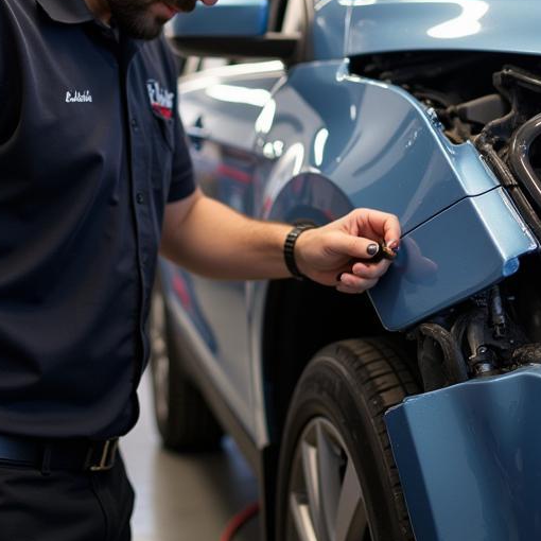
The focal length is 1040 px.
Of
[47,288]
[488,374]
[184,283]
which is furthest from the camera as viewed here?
[184,283]

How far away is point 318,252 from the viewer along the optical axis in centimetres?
147

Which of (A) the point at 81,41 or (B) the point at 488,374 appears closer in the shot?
(B) the point at 488,374

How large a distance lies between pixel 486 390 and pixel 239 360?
1131 mm

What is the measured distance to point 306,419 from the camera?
1.65 m

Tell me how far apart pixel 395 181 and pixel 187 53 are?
80cm

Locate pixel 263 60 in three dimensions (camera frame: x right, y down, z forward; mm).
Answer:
(-17, -480, 2369)

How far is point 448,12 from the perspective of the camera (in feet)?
4.68

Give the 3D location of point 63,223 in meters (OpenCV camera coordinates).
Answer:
(-0.26, -0.06, 1.37)

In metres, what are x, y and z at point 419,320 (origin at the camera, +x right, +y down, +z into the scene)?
(0.18, 0.06, 1.26)

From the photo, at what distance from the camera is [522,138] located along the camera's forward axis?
3.94ft

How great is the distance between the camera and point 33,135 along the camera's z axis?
1.32m

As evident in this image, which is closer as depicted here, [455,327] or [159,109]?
[455,327]

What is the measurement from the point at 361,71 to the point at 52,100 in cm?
53

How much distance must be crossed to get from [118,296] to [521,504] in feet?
2.05

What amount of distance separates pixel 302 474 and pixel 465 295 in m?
0.65

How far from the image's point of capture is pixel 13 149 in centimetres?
131

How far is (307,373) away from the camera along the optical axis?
63.8 inches

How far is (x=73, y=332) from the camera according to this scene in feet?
4.55

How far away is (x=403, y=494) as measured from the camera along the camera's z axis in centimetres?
128

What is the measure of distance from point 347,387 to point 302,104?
591 mm

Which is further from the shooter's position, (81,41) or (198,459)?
(198,459)

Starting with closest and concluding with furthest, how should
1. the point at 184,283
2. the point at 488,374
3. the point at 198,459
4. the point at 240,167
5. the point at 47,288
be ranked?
the point at 488,374, the point at 47,288, the point at 240,167, the point at 184,283, the point at 198,459
